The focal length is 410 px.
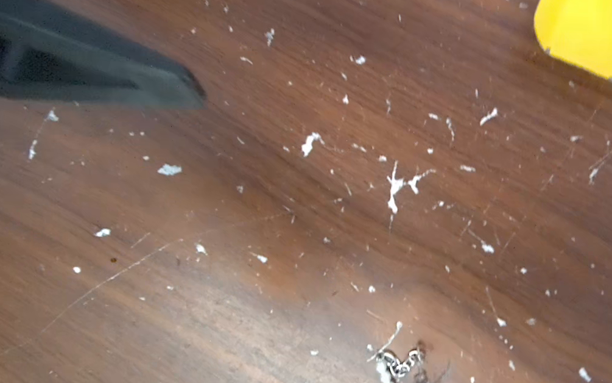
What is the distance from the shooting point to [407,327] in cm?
22.8

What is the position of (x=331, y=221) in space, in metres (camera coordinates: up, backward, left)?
(-0.016, -0.246, -0.017)

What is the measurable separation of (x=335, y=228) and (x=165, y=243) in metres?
0.101

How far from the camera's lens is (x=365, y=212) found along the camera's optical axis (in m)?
0.241

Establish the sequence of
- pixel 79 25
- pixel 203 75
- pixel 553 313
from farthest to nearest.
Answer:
pixel 203 75 > pixel 553 313 > pixel 79 25

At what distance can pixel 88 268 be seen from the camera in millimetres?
281

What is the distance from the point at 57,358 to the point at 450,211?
0.236 m

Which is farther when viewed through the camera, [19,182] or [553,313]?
[19,182]

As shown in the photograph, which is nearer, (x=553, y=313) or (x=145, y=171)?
(x=553, y=313)

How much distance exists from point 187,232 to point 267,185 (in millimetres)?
53

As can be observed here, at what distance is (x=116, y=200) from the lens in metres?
0.282

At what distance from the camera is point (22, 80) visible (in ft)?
0.469

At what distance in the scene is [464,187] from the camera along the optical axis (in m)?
0.229

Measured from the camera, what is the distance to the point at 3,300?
0.955 feet

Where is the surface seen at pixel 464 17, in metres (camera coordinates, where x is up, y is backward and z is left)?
(0.104, -0.241, -0.101)

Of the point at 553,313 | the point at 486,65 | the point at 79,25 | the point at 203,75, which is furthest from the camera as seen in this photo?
the point at 203,75

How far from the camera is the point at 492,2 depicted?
0.779ft

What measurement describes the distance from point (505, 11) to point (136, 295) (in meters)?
0.275

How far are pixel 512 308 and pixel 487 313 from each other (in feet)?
0.047

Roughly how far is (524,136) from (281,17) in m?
0.170

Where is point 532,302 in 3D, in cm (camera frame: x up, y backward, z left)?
(-5.9, -21.2, -12.8)

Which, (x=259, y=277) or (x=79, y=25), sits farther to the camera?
(x=259, y=277)

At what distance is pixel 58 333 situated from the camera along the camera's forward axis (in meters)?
0.280
